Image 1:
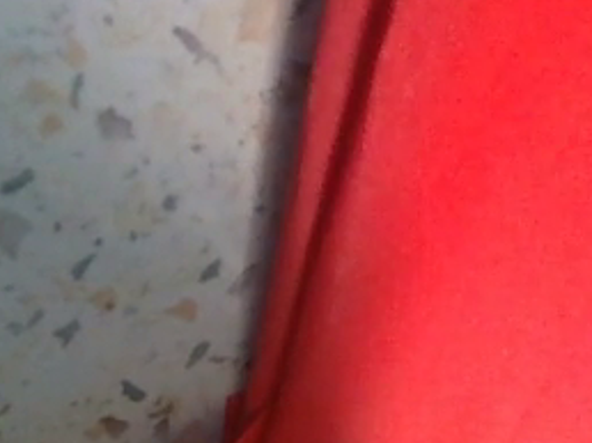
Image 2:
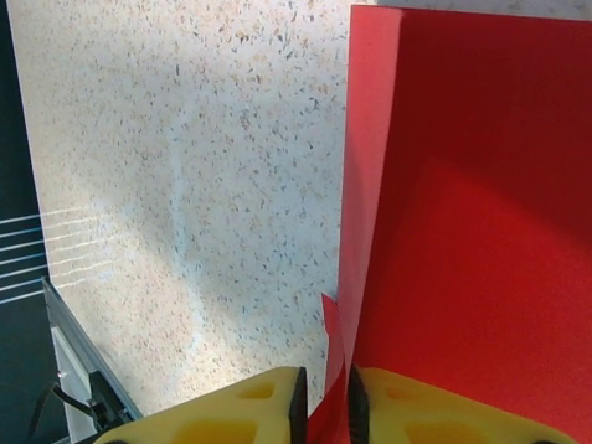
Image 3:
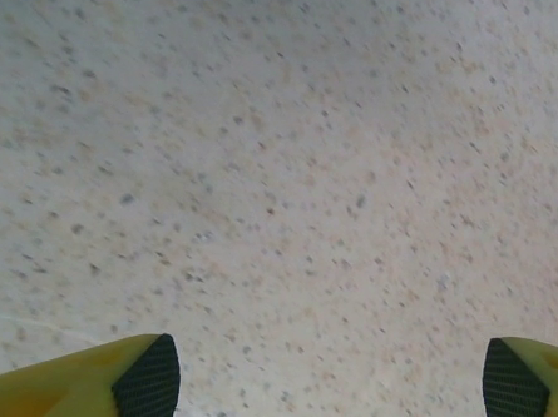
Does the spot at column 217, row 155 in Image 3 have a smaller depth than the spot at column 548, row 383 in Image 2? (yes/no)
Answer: no
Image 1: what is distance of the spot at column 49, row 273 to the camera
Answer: 62 millimeters
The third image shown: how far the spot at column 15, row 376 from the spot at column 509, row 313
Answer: 244 millimeters
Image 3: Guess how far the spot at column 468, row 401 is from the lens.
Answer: 254 millimeters
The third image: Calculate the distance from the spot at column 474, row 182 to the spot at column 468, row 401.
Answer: 117 millimeters
